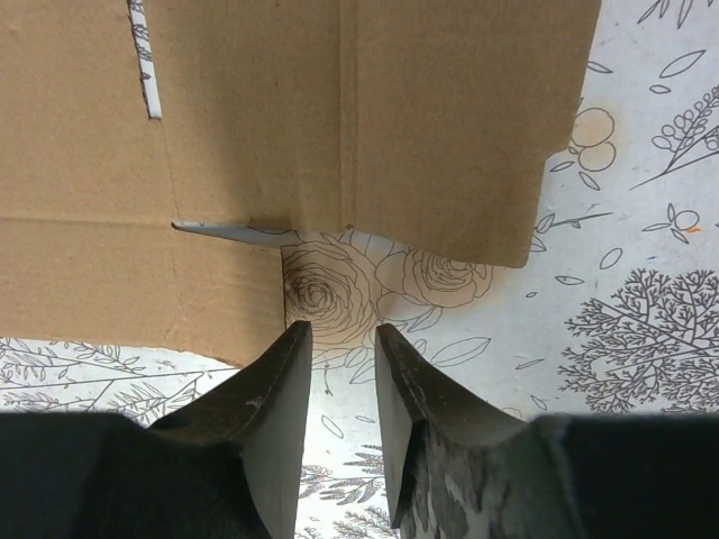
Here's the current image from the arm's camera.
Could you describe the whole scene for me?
A piece of brown cardboard with creases and cut slots lies over a white surface covered in black line drawings of flowers, leaves and branches. Two dark gripper fingers reach in from the bottom of the view, close to the edge of the cardboard.
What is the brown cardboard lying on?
The cardboard is lying on a white surface printed with line drawings of flowers and leaves.
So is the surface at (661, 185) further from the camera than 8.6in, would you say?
No.
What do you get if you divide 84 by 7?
It's 12.
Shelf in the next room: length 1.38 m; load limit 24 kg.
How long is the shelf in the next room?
The shelf is 1.38 m long.
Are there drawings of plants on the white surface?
Yes, the white surface has flowers, leaves and branches drawn on it.
